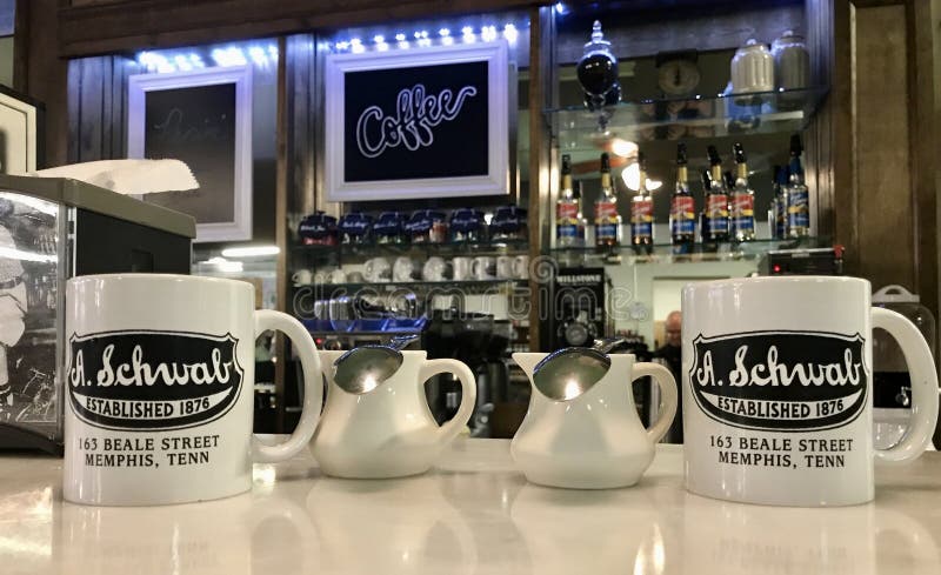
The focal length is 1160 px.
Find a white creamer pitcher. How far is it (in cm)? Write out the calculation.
Location: (387, 421)
Edges: (312, 452), (475, 385)
Apparent span = sqrt((475 - 312)**2 + (452 - 385)**2) = 176 px
Real span ~ 9.3 cm
Depth = focal length * real span / apparent span = 1160 * 9.3 / 176 = 61.3 cm
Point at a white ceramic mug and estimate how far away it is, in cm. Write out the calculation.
Location: (169, 389)
Edges: (71, 500), (254, 291)
Apparent span = sqrt((254 - 71)**2 + (500 - 291)**2) = 278 px
Real span ~ 13.8 cm
Depth = focal length * real span / apparent span = 1160 * 13.8 / 278 = 57.6 cm
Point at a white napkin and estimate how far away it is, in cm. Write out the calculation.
Location: (128, 175)
Edges: (25, 174), (195, 179)
Apparent span = sqrt((195 - 25)**2 + (179 - 174)**2) = 170 px
Real span ~ 10.4 cm
Depth = focal length * real span / apparent span = 1160 * 10.4 / 170 = 71.0 cm
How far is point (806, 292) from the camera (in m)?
0.573
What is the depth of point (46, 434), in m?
0.661
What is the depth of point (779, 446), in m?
0.570
